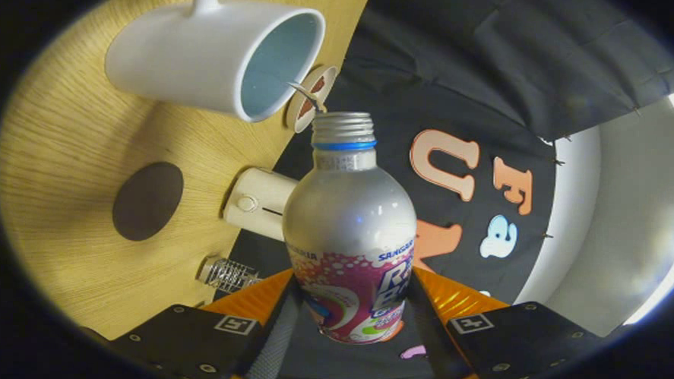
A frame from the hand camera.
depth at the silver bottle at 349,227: 10 cm
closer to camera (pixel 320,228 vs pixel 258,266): pixel 320,228
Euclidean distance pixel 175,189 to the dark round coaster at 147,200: 5 cm
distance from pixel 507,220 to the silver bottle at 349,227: 99 cm
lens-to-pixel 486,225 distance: 80 cm
